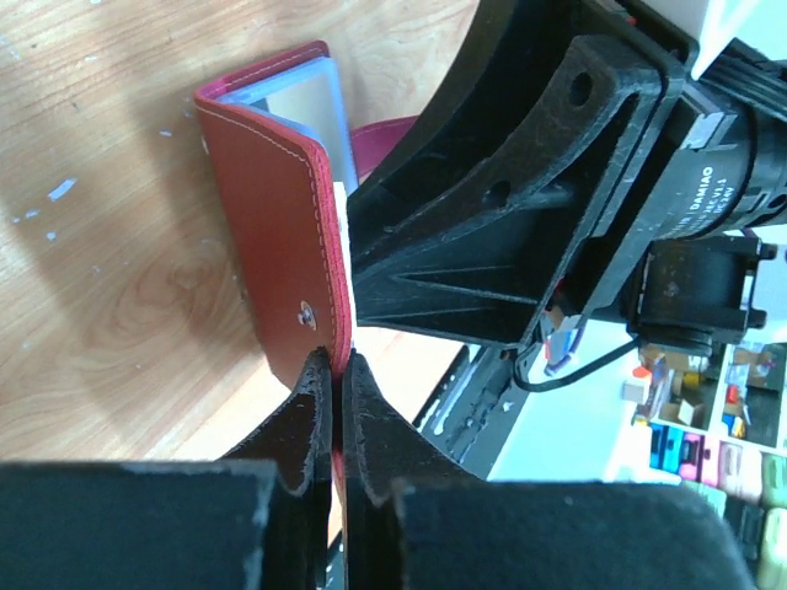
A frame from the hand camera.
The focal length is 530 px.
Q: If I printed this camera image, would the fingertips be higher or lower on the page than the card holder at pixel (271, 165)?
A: lower
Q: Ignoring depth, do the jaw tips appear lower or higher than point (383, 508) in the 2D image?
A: higher
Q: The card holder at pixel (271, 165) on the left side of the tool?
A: yes
